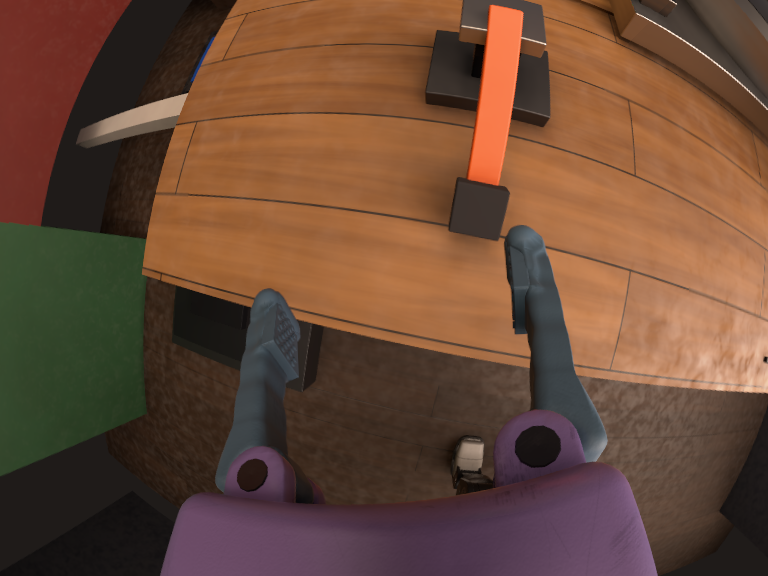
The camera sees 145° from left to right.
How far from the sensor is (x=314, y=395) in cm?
110.4

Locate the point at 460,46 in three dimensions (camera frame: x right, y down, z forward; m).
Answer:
(0.083, -0.262, 0.249)

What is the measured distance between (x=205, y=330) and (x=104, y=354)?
727 mm

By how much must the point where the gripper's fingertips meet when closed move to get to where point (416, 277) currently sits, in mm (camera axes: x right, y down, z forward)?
(27, -8, 152)

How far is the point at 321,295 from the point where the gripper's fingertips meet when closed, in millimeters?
180

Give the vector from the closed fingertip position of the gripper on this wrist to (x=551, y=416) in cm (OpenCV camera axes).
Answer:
(3.0, 2.9, -8.4)

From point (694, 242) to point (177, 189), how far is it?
2.224 feet

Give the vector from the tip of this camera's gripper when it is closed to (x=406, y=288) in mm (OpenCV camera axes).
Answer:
(17, 3, 153)

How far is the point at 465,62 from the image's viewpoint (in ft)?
0.817

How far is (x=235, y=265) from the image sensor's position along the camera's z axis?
1.045 feet

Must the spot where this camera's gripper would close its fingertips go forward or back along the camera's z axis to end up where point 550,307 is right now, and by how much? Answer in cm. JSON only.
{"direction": "back", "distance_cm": 5.5}

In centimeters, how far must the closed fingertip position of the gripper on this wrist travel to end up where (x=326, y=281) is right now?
17.7

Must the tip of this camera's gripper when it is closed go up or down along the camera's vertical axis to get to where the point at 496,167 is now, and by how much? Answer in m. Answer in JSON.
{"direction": "up", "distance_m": 0.098}

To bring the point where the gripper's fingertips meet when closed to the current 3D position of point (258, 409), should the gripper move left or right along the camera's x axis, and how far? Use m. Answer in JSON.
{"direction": "left", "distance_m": 0.042}

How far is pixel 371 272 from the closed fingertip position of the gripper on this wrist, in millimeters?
160

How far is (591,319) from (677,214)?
0.610 feet

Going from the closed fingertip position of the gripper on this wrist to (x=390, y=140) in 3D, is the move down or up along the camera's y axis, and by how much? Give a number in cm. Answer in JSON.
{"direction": "up", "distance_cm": 15.0}

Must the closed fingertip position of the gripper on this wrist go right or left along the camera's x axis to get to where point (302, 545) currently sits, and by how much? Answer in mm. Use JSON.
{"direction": "left", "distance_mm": 17}

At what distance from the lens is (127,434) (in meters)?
1.344

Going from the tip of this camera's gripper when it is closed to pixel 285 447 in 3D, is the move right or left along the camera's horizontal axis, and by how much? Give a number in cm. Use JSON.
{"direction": "left", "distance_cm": 3.5}
